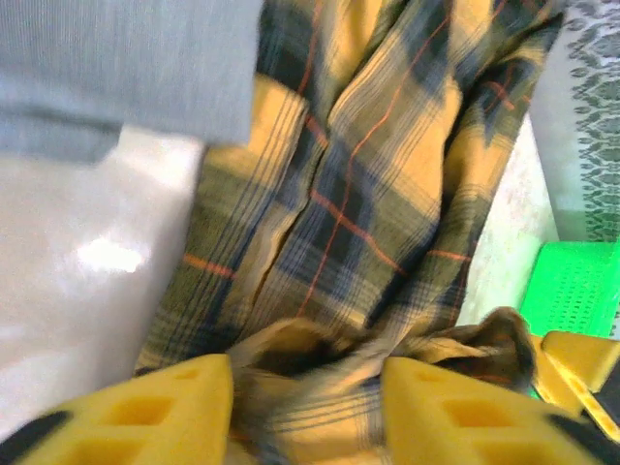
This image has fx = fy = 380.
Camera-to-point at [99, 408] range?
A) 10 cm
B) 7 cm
B) 7 cm
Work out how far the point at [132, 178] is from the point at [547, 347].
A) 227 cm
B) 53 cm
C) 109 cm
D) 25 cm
D) 25 cm
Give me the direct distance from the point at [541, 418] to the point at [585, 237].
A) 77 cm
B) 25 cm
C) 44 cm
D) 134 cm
A) 77 cm
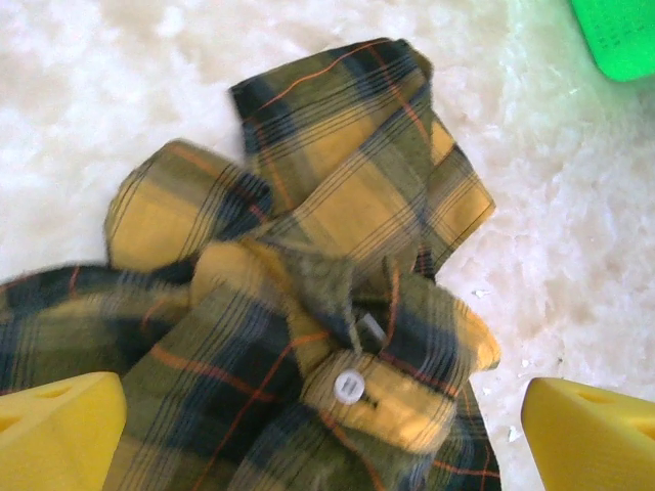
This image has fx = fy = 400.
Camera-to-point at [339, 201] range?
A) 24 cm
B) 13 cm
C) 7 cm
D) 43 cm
A) 24 cm
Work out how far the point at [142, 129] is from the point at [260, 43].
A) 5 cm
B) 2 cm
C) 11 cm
C) 11 cm
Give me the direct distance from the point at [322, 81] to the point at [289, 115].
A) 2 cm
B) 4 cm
B) 4 cm
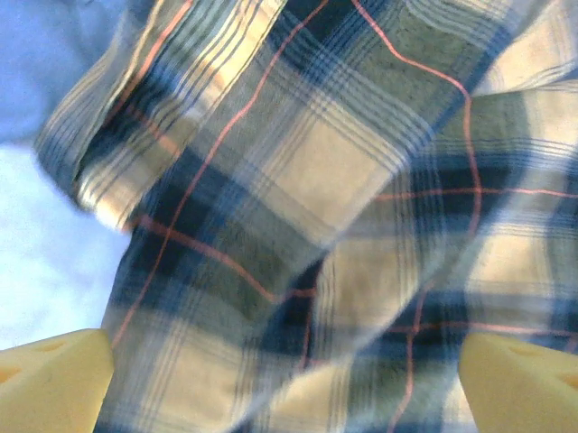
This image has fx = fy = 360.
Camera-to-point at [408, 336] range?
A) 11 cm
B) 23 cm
B) 23 cm
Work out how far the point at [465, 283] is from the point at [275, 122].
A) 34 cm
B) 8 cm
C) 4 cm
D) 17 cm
D) 17 cm
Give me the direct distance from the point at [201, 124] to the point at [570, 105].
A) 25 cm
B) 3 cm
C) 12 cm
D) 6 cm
A) 25 cm
